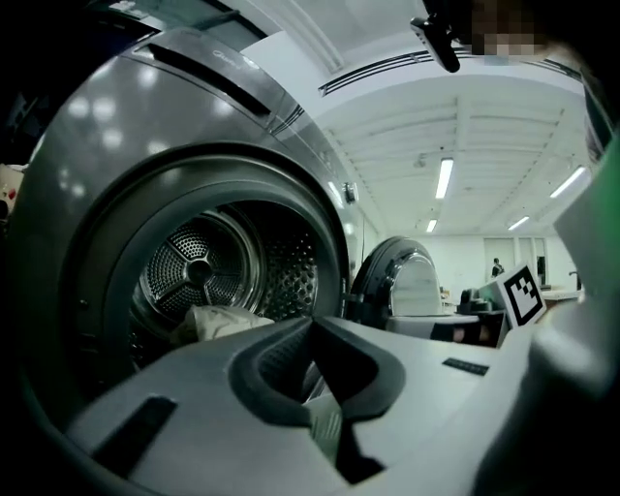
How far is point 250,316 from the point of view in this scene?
13.93 inches

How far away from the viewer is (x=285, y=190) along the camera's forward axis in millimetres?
200

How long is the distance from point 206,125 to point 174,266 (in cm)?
51.9

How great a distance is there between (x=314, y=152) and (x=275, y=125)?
88mm

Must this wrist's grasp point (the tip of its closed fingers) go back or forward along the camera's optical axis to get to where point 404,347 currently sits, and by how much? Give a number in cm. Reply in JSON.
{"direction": "back", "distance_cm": 5.9}

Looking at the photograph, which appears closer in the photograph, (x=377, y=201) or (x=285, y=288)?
(x=285, y=288)

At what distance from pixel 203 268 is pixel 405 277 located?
0.69 m

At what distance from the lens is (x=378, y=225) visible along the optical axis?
4656mm

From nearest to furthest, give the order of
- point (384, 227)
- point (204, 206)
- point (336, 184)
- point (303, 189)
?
point (204, 206)
point (303, 189)
point (336, 184)
point (384, 227)

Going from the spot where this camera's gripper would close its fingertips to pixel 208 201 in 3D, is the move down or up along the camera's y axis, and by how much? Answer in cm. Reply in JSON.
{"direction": "up", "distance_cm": 9.5}

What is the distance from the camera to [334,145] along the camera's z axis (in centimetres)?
203.8

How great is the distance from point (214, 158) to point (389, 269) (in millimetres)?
431

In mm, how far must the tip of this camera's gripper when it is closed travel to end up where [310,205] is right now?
189

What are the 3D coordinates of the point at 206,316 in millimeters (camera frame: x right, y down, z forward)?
(-234, 159, 274)

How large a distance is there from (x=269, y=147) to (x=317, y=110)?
2.09 m

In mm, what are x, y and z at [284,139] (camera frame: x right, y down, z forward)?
(-34, -143, 169)

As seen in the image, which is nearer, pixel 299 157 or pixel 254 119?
pixel 254 119

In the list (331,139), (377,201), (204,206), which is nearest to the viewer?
(204,206)

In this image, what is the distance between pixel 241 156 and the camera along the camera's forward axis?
138mm

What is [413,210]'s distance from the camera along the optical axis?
11.958 ft

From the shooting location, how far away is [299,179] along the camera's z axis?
21.7cm

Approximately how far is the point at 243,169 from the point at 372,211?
14.116ft

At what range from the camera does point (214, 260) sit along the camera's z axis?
52.3 cm

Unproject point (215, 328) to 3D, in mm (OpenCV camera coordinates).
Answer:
(-198, 174, 252)

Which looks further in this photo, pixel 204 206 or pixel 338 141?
pixel 338 141

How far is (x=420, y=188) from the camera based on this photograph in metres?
2.68

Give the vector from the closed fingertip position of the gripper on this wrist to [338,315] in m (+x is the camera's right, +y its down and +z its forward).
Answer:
(0.065, 0.123, 0.240)
